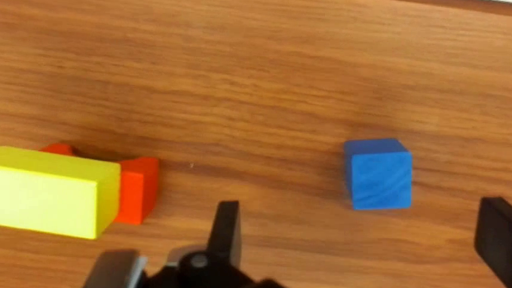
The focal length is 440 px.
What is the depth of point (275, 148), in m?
0.254
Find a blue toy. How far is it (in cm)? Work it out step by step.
Pixel: (381, 180)
Endpoints: (377, 139), (380, 210)
Apparent size = sqrt((380 - 377)^2 + (210 - 139)^2) = 71 px
Physical size ≈ 3.8 cm
Depth = focal length * physical size / apparent size = 440 * 3.8 / 71 = 23.5 cm
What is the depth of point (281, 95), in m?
0.245
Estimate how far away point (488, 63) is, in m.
0.236
